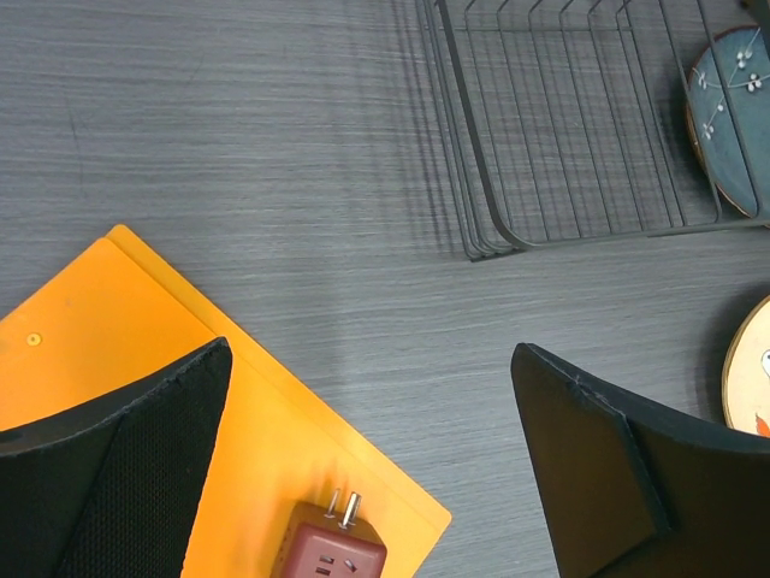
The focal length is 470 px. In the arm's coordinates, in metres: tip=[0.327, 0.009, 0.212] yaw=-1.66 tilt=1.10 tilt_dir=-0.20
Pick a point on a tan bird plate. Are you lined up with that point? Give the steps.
Tan bird plate: at (747, 364)
Where the gripper would land if it went straight down: (322, 373)
Error right in the image ≈ 0.364 m
Error up in the image ≈ 0.006 m
Image right, in the arm's axes = (cos(yaw), sin(yaw)) = (cos(-1.66), sin(-1.66)) = (-0.089, -0.996)
Image up, in the arm's axes = (-sin(yaw), cos(yaw)) = (0.996, -0.089)
Move = error right * image right + error up * image up = 0.364 * (-0.089, -0.996) + 0.006 * (0.996, -0.089) = (-0.026, -0.363) m
New position = tip + move = (0.327, 0.009) + (-0.026, -0.363) = (0.301, -0.354) m
Length of the move = sqrt((-0.026)^2 + (-0.363)^2) = 0.364 m
Lined up (within 0.02 m)? 0.364 >= 0.02, so no
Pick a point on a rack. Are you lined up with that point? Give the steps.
Rack: at (562, 95)
Where the gripper would land if it went straight down: (322, 373)
Error right in the image ≈ 0.211 m
Error up in the image ≈ 0.248 m
Image right, in the arm's axes = (cos(yaw), sin(yaw)) = (cos(-1.66), sin(-1.66)) = (-0.089, -0.996)
Image up, in the arm's axes = (-sin(yaw), cos(yaw)) = (0.996, -0.089)
Move = error right * image right + error up * image up = 0.211 * (-0.089, -0.996) + 0.248 * (0.996, -0.089) = (0.228, -0.232) m
New position = tip + move = (0.327, 0.009) + (0.228, -0.232) = (0.555, -0.223) m
Length of the move = sqrt(0.228^2 + (-0.232)^2) = 0.325 m
Lined up (within 0.02 m)? 0.325 >= 0.02, so no
